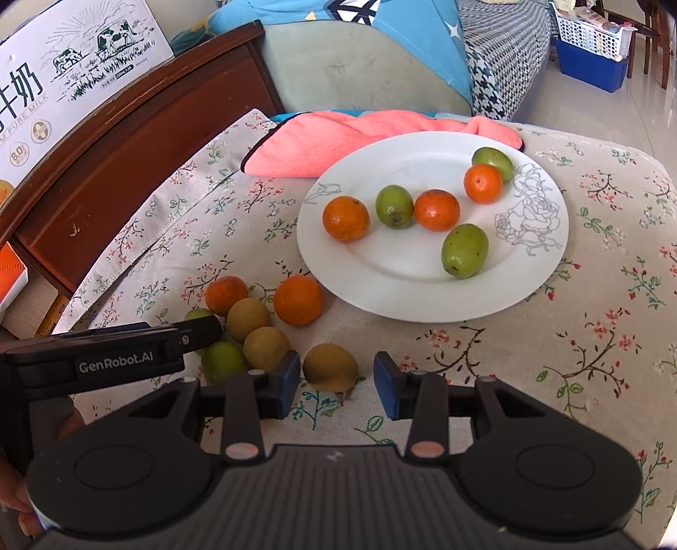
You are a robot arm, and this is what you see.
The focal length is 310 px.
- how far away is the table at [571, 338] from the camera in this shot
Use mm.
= 141
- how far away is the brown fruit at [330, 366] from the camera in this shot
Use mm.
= 138
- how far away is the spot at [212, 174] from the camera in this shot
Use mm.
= 373
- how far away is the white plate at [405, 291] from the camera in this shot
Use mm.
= 181
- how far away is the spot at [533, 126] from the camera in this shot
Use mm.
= 268
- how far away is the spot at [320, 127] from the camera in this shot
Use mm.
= 316
